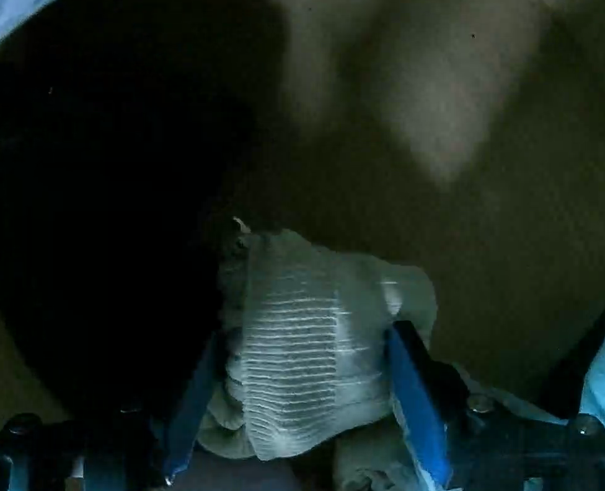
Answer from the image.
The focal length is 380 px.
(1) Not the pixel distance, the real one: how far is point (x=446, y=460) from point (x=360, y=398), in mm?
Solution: 58 mm
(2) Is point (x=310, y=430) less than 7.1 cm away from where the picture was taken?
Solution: No
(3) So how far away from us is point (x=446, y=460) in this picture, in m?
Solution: 0.068 m
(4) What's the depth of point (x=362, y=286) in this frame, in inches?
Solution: 4.9 in
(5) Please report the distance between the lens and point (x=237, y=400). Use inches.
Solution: 4.9 in
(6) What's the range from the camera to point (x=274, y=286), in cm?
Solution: 12.2 cm
